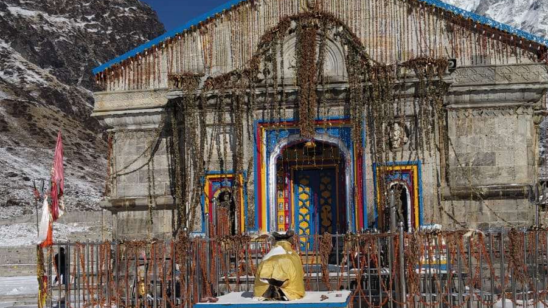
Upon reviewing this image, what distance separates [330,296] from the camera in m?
10.7

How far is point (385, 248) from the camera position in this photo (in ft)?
52.4

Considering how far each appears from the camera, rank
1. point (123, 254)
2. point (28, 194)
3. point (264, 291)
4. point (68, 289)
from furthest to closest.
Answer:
1. point (28, 194)
2. point (123, 254)
3. point (68, 289)
4. point (264, 291)

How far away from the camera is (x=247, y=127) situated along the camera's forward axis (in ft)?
63.7

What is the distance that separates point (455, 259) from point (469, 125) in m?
5.20

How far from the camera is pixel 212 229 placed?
19.1 m

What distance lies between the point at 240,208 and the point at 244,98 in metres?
3.04

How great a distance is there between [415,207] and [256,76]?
5633mm

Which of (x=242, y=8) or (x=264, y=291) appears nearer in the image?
(x=264, y=291)

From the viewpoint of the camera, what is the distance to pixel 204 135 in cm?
1952

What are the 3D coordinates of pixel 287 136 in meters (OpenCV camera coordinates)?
(0.39, -0.49, 19.39)

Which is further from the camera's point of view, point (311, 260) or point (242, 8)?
point (242, 8)

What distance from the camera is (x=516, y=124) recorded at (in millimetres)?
18557

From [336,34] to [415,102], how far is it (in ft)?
9.61

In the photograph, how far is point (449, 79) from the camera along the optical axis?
1814 cm

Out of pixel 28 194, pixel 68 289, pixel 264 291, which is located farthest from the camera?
pixel 28 194

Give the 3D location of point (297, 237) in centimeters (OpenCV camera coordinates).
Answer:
(47, 165, 1381)

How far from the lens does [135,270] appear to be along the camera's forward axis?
503 inches

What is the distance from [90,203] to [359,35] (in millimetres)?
49149

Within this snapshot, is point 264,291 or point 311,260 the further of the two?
point 311,260

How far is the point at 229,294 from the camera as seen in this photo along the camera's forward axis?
11637 millimetres

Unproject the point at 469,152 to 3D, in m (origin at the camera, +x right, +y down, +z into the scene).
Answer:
(5.20, -0.03, 18.57)

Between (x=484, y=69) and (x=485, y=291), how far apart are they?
6438 millimetres
